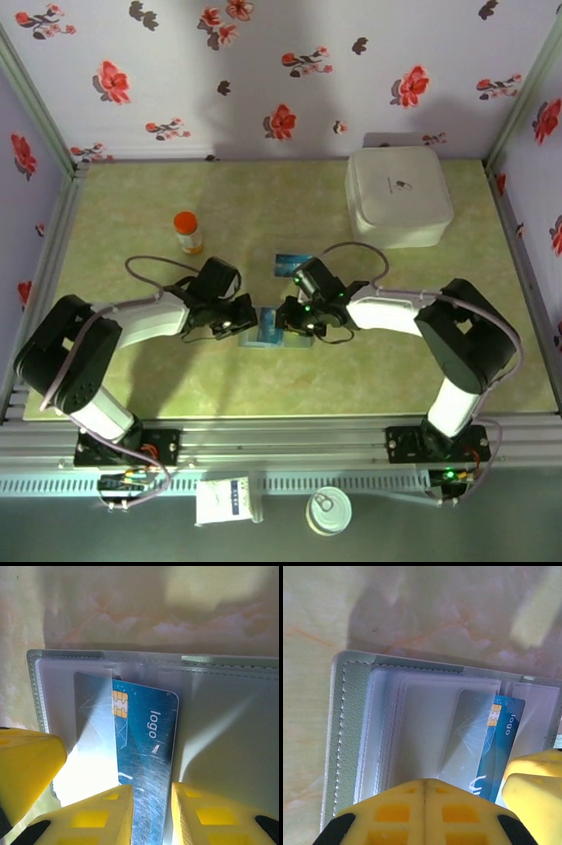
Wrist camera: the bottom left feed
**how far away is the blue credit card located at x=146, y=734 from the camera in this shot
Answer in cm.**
Estimated at 9.3cm.

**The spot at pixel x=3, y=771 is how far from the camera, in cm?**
9.5cm or so.

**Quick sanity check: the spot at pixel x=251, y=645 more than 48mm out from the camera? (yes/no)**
yes

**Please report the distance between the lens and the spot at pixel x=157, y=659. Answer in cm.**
9.1cm.

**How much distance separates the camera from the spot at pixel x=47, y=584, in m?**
The depth is 0.123m.

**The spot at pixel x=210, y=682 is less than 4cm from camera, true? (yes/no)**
no

